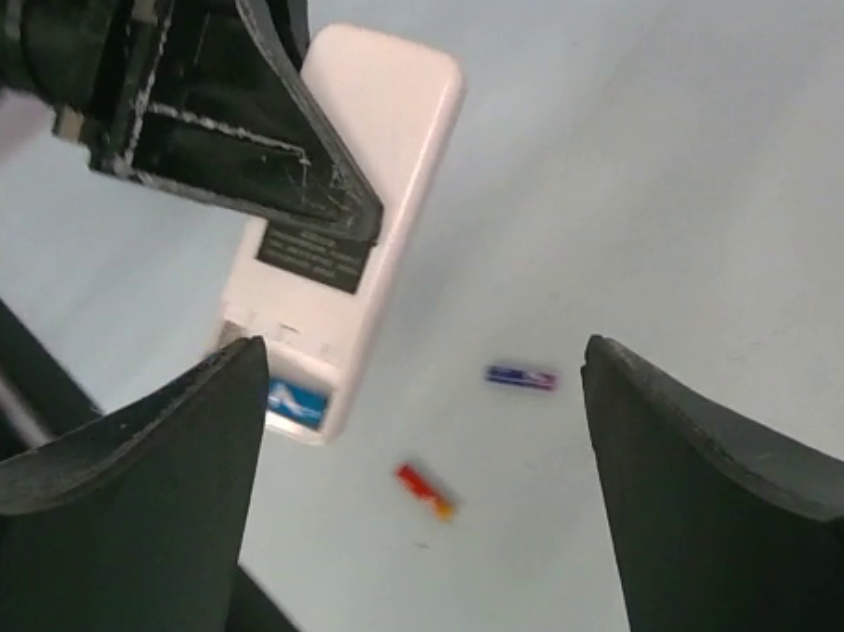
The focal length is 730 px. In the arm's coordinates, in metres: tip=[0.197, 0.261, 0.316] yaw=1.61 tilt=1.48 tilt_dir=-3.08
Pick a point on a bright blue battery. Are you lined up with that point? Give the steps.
Bright blue battery: pixel (295, 403)
Where the gripper would land if lowered straight down: (557, 599)
Offset right in the image: about -0.060 m
Offset up in the image: about 0.025 m
Image right, in the arm's axes = (cos(yaw), sin(yaw)) = (cos(1.61), sin(1.61)) = (-0.039, 0.999)
Image up, in the arm's axes = (-sin(yaw), cos(yaw)) = (-0.999, -0.039)
Move = offset right * image right + offset up * image up = -0.060 * (-0.039, 0.999) + 0.025 * (-0.999, -0.039) = (-0.023, -0.061) m
Target = tip + move = (0.197, 0.261) + (-0.023, -0.061) = (0.174, 0.200) m
Distance to move = sqrt((-0.023)^2 + (-0.061)^2) = 0.065 m
Lined up (within 0.02 m)? 0.065 >= 0.02, so no
